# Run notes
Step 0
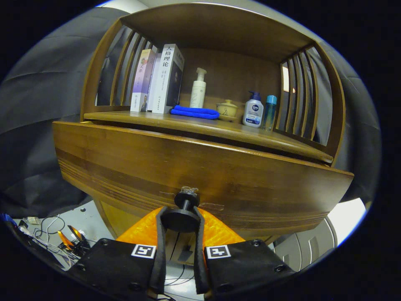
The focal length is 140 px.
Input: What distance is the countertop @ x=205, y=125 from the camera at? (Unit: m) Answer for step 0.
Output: roughly 0.21 metres
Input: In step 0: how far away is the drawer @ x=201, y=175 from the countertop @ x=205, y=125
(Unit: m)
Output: roughly 0.10 metres
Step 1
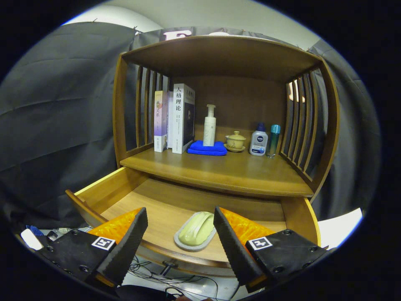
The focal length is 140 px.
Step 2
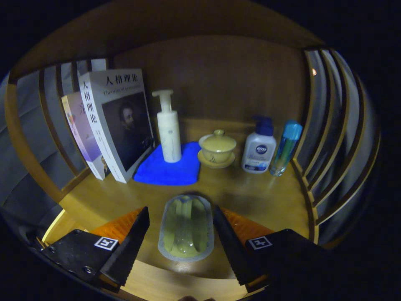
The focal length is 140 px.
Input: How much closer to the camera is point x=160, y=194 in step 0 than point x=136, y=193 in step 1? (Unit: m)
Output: 0.23 metres
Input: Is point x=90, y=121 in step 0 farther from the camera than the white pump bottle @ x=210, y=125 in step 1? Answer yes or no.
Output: no
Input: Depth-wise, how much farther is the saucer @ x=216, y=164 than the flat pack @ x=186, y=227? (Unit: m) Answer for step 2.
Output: roughly 0.16 metres
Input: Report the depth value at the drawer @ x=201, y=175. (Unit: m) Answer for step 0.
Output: roughly 0.14 metres
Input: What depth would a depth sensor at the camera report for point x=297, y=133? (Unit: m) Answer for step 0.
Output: roughly 0.33 metres
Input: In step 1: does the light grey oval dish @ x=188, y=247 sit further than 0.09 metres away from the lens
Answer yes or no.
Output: yes
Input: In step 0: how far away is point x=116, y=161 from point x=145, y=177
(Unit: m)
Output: roughly 0.05 metres
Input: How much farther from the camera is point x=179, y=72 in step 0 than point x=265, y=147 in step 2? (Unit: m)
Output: 0.16 metres
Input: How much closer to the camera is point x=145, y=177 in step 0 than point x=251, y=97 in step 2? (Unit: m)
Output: 0.13 metres
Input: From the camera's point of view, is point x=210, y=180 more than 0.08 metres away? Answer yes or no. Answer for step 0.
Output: yes
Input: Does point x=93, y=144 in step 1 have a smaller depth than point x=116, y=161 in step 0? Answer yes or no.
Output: no
